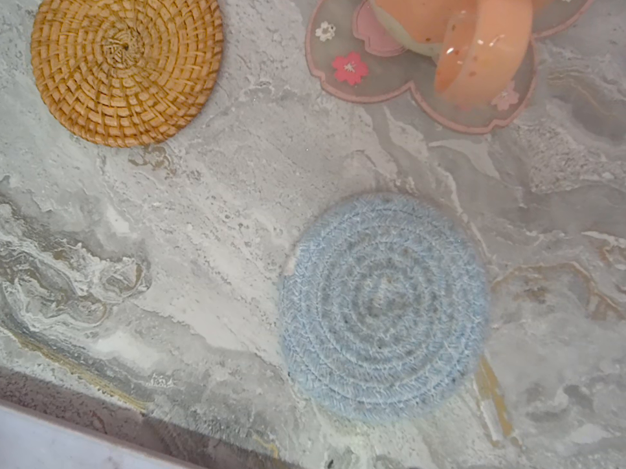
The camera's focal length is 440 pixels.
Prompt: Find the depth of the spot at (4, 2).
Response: 23.3 centimeters

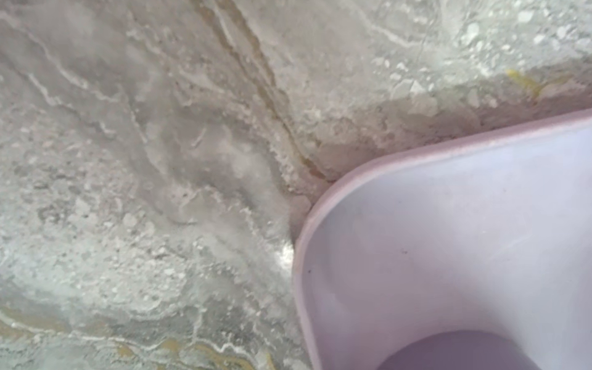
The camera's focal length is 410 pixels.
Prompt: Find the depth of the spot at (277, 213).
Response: 12.9 centimeters

